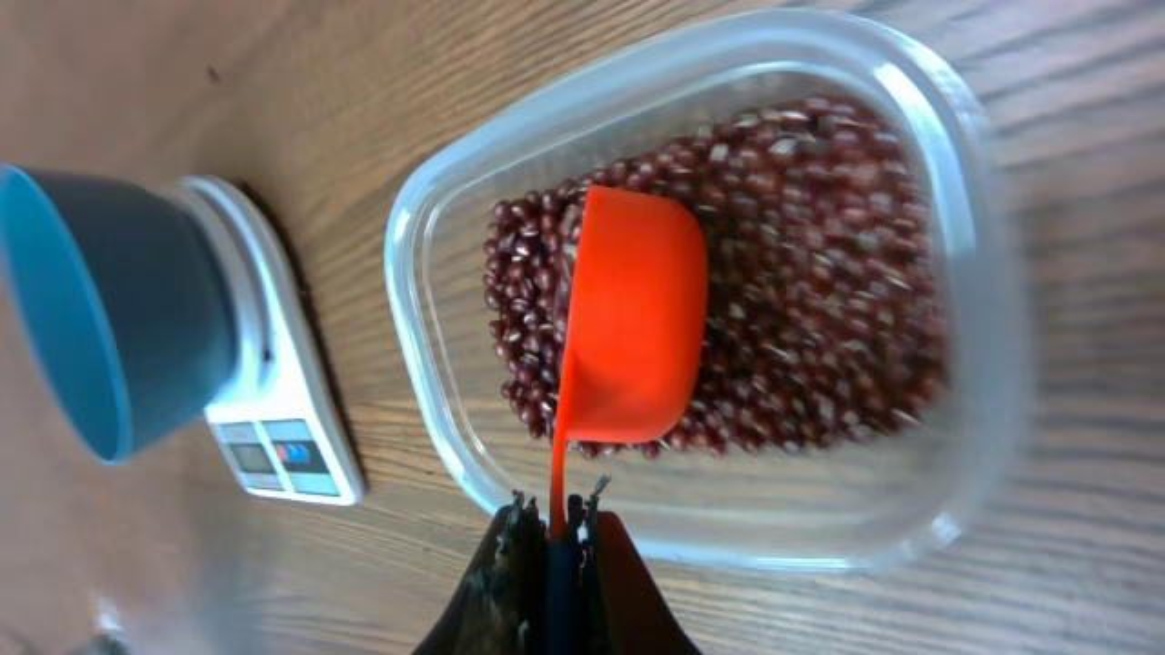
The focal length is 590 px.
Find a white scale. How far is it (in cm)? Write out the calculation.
Location: (277, 426)
Edge pixels: (194, 177), (300, 498)
Size in pixels = √((300 - 194)² + (498 - 177)²) = 338 px
Actual size ≈ 21.5 cm
Depth = focal length · actual size / size in pixels = 590 · 21.5 / 338 = 37.5 cm
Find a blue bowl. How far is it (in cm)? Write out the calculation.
Location: (111, 266)
Edge pixels: (74, 175), (172, 427)
Size in pixels = √((172 - 74)² + (427 - 175)²) = 270 px
Actual size ≈ 13.7 cm
Depth = focal length · actual size / size in pixels = 590 · 13.7 / 270 = 29.9 cm
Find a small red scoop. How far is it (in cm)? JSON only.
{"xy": [641, 266], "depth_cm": 13.7}
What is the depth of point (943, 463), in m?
0.17
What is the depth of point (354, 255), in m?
0.32
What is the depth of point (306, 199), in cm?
33.3
